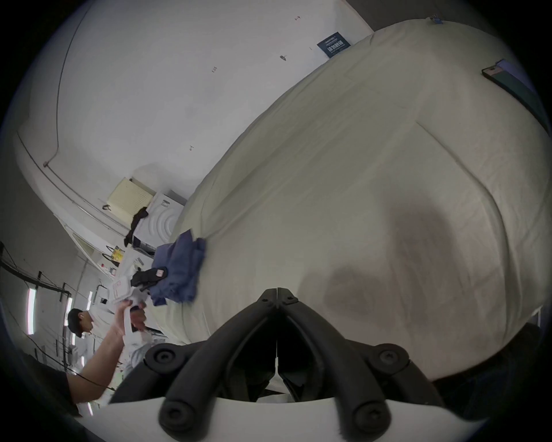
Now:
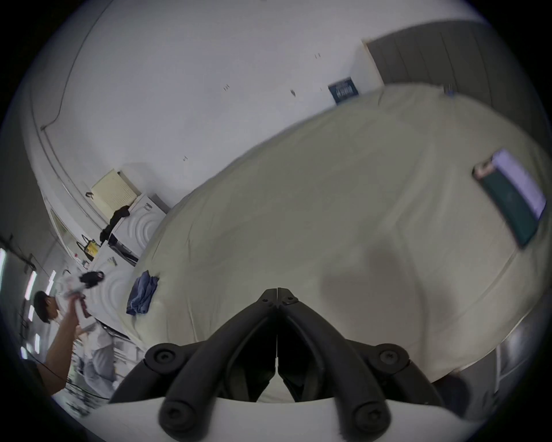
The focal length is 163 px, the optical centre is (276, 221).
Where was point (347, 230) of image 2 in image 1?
[361, 141]
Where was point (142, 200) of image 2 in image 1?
[158, 198]
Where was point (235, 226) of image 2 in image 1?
[240, 185]
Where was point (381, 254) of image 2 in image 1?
[413, 154]
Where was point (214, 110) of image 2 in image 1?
[208, 94]
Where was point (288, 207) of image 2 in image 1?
[291, 146]
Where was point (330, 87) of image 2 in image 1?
[320, 44]
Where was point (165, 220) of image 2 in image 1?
[183, 211]
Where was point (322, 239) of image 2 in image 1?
[333, 159]
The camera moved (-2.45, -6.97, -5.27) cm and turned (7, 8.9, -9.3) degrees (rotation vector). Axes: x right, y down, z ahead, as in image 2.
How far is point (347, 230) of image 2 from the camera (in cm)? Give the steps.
Match in image 1: (361, 141)
Lens distortion: too large to triangulate
Estimated depth ≈ 23.3 cm
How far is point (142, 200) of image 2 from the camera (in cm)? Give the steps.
Match in image 1: (158, 198)
Lens distortion: too large to triangulate
Estimated depth ≈ 123.6 cm
